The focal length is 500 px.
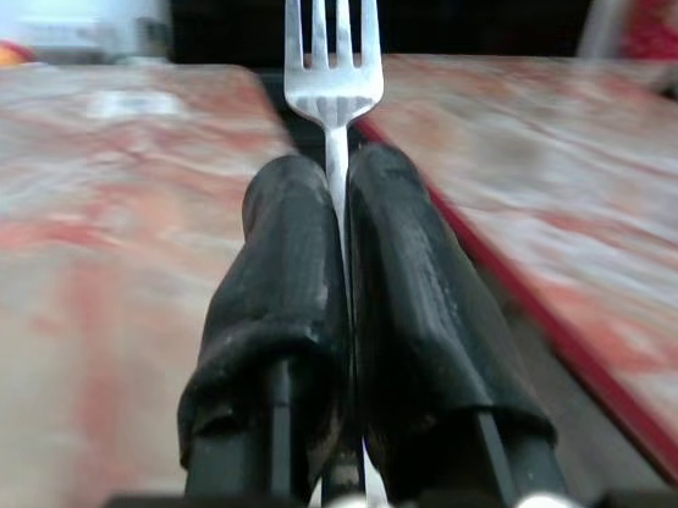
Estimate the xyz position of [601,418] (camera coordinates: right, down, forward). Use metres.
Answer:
(0.132, 0.083, 0.253)

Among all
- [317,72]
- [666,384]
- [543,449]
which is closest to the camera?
[543,449]

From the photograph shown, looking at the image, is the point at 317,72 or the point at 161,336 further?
the point at 161,336

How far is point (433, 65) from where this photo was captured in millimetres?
845

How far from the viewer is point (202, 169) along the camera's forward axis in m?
0.433

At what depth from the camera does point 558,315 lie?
288 millimetres

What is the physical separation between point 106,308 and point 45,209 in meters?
0.140

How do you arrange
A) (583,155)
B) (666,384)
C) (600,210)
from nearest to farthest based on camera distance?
1. (666,384)
2. (600,210)
3. (583,155)

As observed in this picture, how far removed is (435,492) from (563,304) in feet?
0.874

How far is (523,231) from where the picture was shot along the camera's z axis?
361 mm

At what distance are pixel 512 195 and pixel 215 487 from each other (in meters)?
0.389

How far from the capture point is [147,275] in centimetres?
29.8

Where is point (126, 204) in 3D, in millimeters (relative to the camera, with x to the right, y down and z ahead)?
(-167, -39, 370)

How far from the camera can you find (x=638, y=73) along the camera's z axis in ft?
2.925

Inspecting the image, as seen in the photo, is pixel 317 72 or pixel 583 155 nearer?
pixel 317 72

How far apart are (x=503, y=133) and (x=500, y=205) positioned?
0.184 m

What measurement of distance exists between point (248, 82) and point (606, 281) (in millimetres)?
587

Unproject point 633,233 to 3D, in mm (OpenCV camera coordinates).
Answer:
(221, -15, 371)

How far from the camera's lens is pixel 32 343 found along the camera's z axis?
0.245m

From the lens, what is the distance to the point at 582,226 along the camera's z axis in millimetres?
375

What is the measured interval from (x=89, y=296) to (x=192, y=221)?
0.320ft

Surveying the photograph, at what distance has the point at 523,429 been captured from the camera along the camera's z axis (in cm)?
6.8

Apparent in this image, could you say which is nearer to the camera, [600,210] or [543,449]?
[543,449]
